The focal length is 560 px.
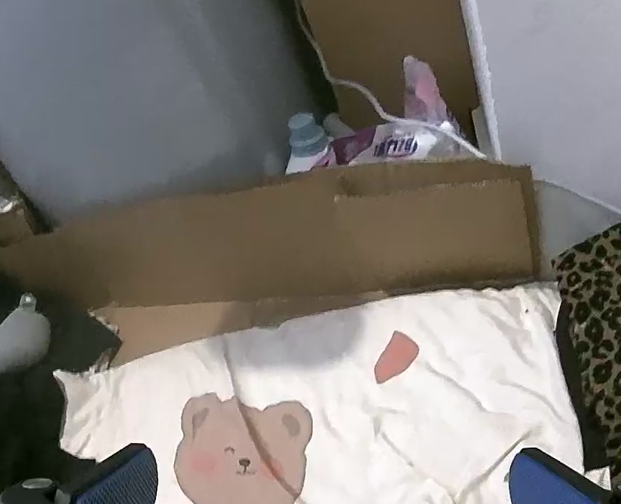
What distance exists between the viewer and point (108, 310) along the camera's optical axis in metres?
1.038

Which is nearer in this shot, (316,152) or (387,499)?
(387,499)

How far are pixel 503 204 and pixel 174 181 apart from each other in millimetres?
475

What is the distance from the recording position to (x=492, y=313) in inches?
28.36

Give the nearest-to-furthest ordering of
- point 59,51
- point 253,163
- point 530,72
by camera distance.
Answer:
point 530,72, point 59,51, point 253,163

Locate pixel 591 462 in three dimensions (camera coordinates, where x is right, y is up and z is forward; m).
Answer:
(0.310, -0.227, 0.533)

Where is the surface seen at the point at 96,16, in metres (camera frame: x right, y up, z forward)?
(-0.277, 0.309, 0.644)

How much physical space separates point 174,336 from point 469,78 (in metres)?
0.661

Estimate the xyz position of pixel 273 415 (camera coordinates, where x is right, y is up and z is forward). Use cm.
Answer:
(-5.2, -21.7, 73.1)

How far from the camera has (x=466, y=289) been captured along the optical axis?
758mm

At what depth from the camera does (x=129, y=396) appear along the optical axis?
83.5cm

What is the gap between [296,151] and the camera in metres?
0.811

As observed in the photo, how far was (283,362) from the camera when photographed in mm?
793

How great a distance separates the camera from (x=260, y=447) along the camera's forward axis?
70.1cm

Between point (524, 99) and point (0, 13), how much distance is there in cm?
68.2

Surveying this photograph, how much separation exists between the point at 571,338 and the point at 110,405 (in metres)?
0.679

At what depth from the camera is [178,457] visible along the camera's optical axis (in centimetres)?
72.9

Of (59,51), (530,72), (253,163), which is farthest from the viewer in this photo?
(253,163)

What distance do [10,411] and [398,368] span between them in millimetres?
596

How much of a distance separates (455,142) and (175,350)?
20.87 inches

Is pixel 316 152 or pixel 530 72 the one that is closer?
pixel 530 72

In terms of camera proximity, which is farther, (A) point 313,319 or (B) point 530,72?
(A) point 313,319

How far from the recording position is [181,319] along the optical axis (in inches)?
37.54
